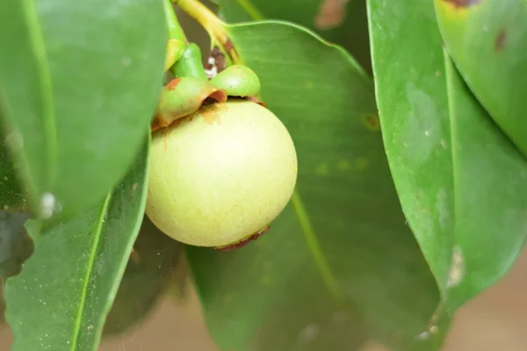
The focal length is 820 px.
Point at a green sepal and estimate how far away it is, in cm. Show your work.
Pixel: (184, 99)
Edge pixels: (154, 116), (212, 85)
Apparent size = sqrt((212 - 154)**2 + (116 - 85)**2) = 66 px
Actual size ~ 2.1 cm
Distance = focal length * actual size / apparent size = 820 * 2.1 / 66 = 26.1 cm
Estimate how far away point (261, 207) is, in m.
0.262
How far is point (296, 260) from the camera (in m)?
0.365
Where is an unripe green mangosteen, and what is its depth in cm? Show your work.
Pixel: (220, 174)
Edge pixels: (155, 223), (283, 125)
Apparent size = sqrt((283 - 155)**2 + (223 - 125)**2) = 161 px
Actual size ~ 5.1 cm
Distance = focal length * actual size / apparent size = 820 * 5.1 / 161 = 26.0 cm
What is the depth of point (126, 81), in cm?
20.7
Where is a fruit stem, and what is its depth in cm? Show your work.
Pixel: (190, 63)
Edge pixels: (186, 76), (195, 44)
Apparent size = sqrt((195 - 186)**2 + (76 - 44)**2) = 33 px
Actual size ~ 1.1 cm
Distance = focal length * actual size / apparent size = 820 * 1.1 / 33 = 27.3 cm
